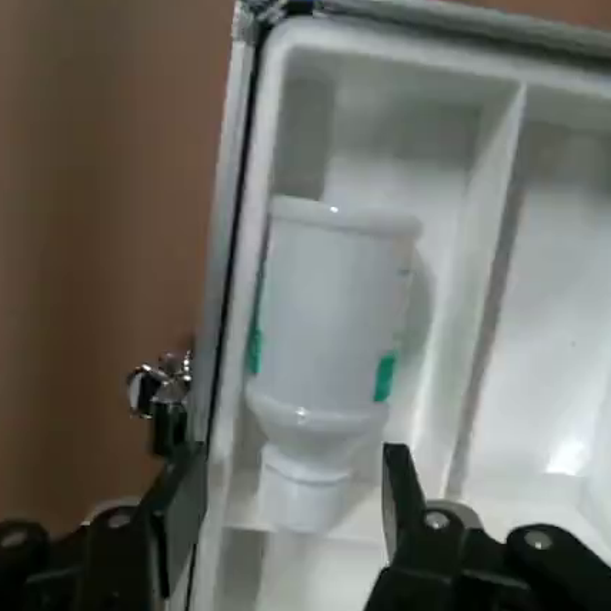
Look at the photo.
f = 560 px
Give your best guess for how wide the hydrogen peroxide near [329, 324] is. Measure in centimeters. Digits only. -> 4.2
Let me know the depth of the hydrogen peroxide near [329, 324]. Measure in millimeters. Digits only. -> 151
